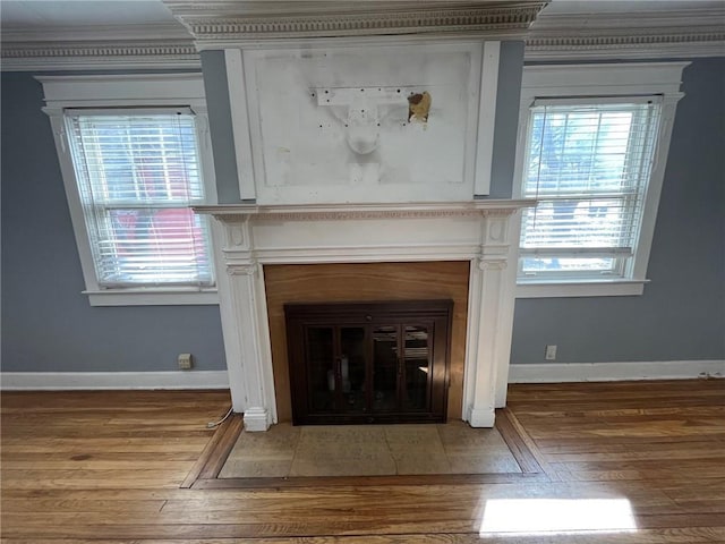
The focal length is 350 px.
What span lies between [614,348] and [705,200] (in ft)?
3.88

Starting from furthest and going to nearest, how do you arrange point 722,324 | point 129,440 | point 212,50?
point 722,324, point 129,440, point 212,50

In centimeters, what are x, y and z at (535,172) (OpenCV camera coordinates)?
(116, -66, 238)

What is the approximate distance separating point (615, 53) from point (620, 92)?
23 centimetres

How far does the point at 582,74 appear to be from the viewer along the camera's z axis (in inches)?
86.1

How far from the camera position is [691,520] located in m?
1.58

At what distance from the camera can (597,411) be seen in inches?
92.0

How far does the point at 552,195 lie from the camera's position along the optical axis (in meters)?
2.42

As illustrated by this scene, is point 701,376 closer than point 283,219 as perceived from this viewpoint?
No

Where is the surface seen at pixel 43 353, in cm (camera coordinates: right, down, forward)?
(-241, 61, 268)

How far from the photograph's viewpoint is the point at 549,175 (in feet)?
7.82

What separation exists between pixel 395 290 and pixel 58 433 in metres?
2.32

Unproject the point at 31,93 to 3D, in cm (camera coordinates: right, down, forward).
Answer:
(-211, -113, 225)

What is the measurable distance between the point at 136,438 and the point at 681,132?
157 inches

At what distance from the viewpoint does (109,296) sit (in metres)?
2.54

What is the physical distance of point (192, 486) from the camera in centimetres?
181

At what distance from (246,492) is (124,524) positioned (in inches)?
21.2

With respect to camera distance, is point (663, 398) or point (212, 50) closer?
point (212, 50)

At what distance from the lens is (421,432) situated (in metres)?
2.16

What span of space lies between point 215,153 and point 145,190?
863 millimetres

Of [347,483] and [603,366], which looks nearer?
[347,483]

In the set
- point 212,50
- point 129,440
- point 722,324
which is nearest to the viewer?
point 212,50

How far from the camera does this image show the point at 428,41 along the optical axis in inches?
68.6
